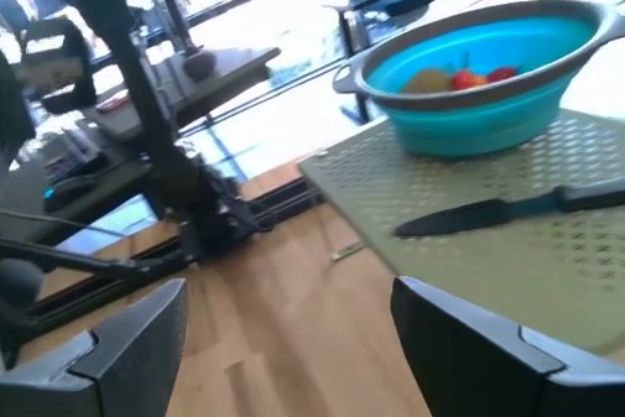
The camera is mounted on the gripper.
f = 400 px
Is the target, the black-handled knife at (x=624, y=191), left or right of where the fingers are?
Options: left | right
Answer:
right
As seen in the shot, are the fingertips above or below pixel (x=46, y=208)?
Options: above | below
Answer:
below
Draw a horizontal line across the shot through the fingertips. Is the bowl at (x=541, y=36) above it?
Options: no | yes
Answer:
yes
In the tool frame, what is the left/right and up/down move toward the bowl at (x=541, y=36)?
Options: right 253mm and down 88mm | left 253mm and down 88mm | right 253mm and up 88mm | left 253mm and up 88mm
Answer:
right 253mm and up 88mm
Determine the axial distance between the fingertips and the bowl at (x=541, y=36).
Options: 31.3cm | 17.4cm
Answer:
31.3cm
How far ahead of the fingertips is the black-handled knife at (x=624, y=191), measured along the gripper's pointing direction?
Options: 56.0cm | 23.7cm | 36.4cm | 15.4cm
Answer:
15.4cm
